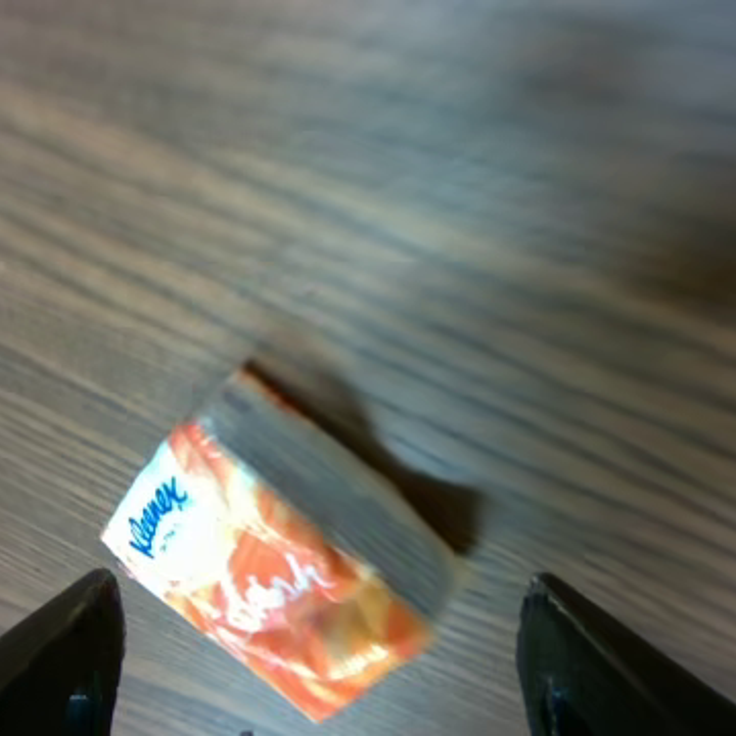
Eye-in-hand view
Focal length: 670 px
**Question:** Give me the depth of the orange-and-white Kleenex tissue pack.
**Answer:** 13.8 centimeters.

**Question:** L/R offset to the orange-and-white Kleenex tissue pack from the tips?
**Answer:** Left by 0.9 centimeters.

